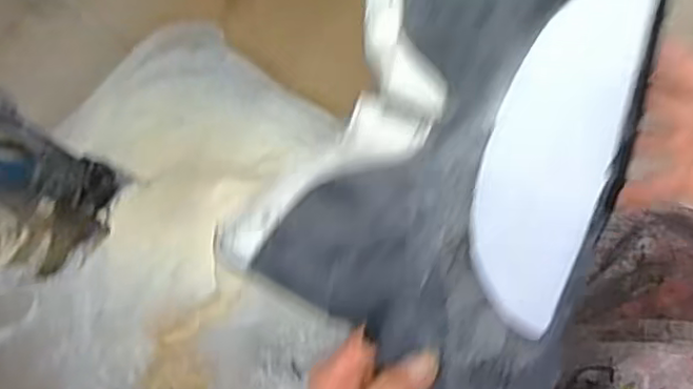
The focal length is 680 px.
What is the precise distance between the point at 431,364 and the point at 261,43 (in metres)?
0.455

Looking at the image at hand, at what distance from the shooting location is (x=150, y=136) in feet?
2.350

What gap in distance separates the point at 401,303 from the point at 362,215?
0.053 metres

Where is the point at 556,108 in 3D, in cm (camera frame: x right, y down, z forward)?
(11.6, -4.7, 35.8)

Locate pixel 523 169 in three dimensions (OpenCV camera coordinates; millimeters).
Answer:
(98, -14, 361)

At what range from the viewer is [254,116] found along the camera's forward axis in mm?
710

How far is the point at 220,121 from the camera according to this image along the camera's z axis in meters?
0.713

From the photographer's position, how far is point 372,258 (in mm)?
364

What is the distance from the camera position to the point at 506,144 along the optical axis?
1.200 feet

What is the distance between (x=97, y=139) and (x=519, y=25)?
48.7cm

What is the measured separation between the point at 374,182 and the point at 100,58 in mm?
454

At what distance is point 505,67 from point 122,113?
464 millimetres

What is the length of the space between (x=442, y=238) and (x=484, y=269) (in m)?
0.029

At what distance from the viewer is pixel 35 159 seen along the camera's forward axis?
383mm

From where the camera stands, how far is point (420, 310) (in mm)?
352

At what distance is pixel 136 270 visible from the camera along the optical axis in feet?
2.407

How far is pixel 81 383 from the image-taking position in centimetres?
74.8

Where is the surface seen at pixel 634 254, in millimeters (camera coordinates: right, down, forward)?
(261, 55, 582)
